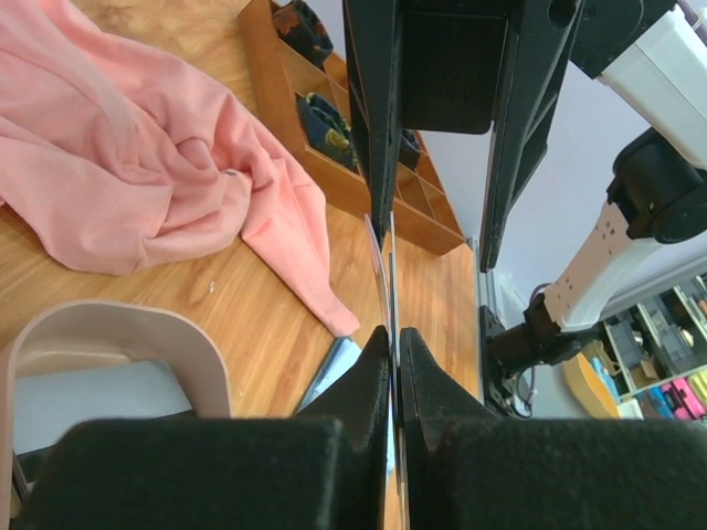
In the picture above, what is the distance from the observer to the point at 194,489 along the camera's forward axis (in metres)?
0.032

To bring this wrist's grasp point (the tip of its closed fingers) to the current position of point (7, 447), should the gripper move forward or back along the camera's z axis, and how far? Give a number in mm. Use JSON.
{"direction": "forward", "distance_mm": 31}

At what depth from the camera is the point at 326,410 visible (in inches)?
3.14

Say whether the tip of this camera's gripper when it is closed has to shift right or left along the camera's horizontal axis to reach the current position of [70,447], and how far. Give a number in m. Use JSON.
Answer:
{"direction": "left", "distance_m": 0.034}

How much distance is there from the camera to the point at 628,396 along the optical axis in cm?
376.9

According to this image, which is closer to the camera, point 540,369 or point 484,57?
point 484,57

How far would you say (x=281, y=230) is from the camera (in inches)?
16.77

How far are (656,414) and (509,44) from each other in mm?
4538

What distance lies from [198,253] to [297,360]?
0.371 feet

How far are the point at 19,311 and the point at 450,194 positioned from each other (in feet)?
2.509

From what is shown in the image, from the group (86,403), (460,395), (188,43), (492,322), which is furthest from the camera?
(492,322)

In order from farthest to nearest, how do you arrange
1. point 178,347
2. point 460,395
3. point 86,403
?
point 178,347
point 86,403
point 460,395

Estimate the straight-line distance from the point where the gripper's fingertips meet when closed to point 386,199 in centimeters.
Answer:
4.3

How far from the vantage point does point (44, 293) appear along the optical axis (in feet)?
0.869

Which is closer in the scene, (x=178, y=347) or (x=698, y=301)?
(x=178, y=347)

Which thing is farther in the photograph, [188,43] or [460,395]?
[188,43]

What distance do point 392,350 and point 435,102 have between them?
0.125 m

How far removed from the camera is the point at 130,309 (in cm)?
24.8

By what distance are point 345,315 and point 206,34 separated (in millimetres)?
342

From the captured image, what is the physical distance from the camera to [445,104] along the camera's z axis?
0.654 feet

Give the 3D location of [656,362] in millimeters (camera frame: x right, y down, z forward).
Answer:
(2724, 879, 4001)

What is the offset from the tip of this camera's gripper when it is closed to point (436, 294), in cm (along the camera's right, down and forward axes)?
(10.3, 2.1, 51.2)

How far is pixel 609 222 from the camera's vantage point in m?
0.474

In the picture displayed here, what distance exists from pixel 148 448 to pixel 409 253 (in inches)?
24.84

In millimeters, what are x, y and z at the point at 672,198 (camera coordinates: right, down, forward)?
(280, -59, 392)

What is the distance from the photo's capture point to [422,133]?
858 mm

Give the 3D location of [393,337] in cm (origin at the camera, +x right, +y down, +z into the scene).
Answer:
(1.1, 1.9, 12.7)
